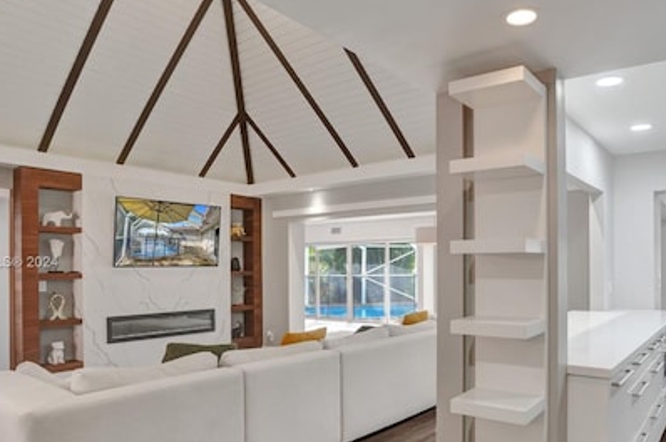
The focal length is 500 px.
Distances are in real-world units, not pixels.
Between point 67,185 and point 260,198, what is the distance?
105 inches

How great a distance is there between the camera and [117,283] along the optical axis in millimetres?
6105

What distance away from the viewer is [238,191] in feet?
24.8

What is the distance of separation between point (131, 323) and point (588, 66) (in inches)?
223

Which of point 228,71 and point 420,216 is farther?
point 420,216

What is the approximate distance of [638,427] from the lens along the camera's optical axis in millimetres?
2562

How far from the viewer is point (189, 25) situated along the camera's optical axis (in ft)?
16.1

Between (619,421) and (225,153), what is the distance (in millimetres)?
5793

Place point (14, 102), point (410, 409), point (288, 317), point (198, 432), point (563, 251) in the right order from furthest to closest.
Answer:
point (288, 317) > point (14, 102) > point (410, 409) > point (198, 432) > point (563, 251)

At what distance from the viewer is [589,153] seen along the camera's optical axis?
4.18m

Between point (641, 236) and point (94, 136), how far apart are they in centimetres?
589

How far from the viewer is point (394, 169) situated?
19.6 ft

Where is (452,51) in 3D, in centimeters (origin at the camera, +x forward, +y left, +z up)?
(208, -50, 69)

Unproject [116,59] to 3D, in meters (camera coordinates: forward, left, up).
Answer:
(5.04, 2.00, 1.48)

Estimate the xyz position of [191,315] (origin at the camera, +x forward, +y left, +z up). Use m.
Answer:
(6.74, 1.85, -1.28)

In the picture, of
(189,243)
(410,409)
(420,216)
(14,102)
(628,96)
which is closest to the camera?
(628,96)

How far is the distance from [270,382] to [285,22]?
3.16 meters

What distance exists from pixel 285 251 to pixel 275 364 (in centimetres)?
488

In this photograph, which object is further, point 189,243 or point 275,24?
point 189,243

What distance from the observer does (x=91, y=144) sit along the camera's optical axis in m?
5.97

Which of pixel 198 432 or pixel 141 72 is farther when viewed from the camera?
pixel 141 72

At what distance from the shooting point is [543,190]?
7.05ft

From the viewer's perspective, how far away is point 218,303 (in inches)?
276
